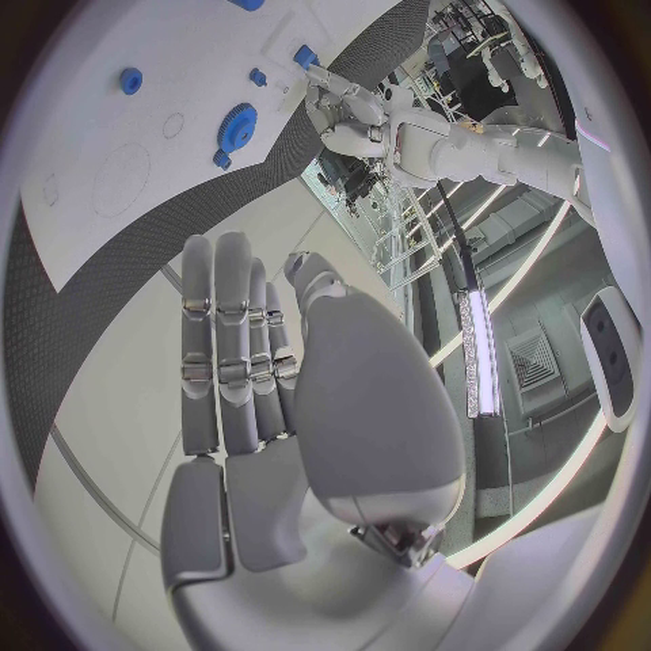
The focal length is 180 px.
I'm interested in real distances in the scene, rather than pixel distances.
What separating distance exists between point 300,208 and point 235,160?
32.84 inches

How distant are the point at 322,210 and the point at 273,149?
2.593 ft

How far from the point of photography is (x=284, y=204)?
3.148ft

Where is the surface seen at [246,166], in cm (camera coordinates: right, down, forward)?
(-14.4, -25.0, 29.1)

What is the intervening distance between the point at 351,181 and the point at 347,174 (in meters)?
0.070

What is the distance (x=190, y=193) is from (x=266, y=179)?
300mm

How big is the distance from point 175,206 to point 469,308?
0.824 metres

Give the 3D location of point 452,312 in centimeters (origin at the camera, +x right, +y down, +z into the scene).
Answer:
(170.0, -12.0, 196.5)

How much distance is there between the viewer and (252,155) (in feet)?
0.915

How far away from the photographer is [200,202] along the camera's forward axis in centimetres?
24.6

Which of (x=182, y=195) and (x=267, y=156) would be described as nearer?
(x=182, y=195)

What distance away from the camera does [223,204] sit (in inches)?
13.02

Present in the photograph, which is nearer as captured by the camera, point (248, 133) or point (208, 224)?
point (248, 133)

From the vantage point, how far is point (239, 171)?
28.7 centimetres

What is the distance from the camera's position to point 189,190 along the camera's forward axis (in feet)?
0.647

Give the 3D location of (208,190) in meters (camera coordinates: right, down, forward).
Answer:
(-0.189, -0.182, 0.243)

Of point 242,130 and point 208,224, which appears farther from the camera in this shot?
point 208,224

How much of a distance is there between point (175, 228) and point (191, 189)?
0.063m

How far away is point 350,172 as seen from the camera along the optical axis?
4.881ft

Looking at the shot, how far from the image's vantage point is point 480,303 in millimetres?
499

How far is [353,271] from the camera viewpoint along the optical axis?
1162mm
